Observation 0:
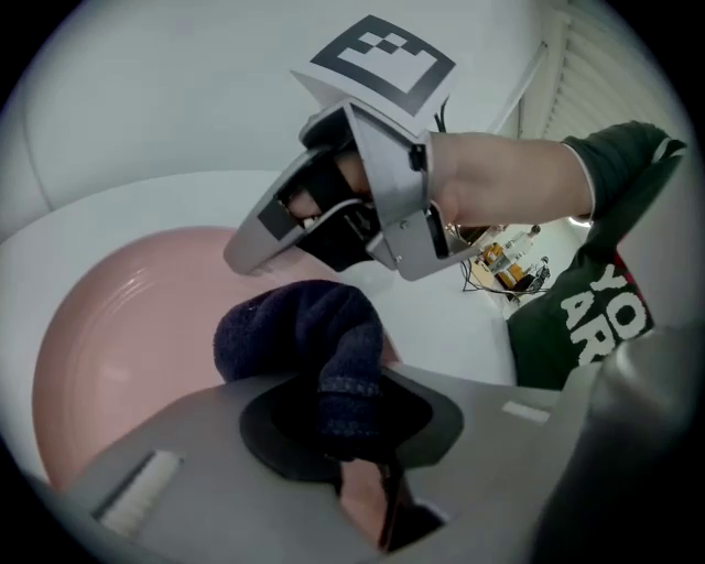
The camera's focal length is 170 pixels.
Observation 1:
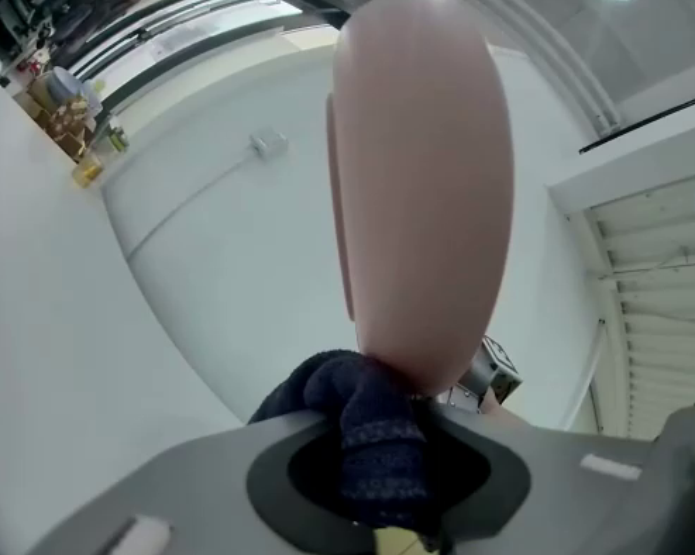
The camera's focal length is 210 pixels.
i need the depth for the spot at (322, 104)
Around 26.1 in.
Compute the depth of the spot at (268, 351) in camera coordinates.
20.5 in, roughly.
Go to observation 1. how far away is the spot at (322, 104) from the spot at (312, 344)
Roughly 31.5 in in a straight line.
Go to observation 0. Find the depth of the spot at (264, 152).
That's 12.9 in.
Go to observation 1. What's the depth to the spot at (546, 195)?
Looks like 33.0 in.
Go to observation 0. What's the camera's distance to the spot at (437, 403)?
1.7 in, roughly.
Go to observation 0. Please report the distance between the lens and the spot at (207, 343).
About 3.4 in from the camera.
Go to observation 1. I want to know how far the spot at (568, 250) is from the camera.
It's roughly 32.9 in from the lens.
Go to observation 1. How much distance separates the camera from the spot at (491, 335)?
Roughly 25.3 in.
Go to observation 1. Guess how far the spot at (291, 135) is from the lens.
24.6 in.
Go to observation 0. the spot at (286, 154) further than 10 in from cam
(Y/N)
Y.
